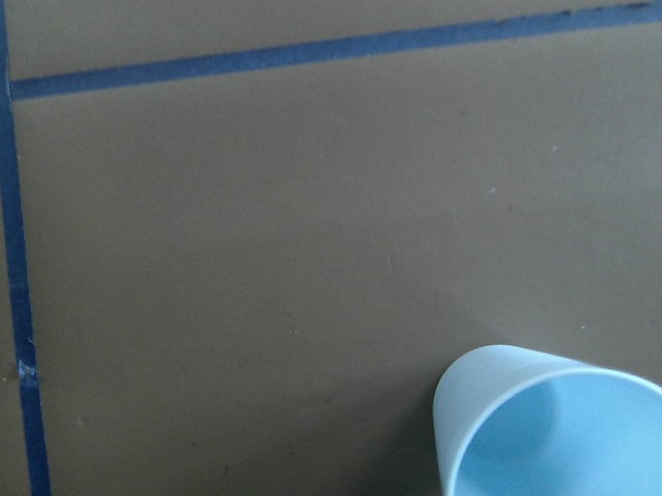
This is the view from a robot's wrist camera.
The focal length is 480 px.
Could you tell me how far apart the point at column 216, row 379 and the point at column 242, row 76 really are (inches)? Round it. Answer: 6 in
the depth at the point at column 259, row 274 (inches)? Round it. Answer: 9 in
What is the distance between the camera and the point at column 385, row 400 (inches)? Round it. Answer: 9 in
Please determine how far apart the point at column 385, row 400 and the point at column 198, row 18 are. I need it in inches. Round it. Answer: 8 in
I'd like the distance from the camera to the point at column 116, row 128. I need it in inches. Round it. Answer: 9 in
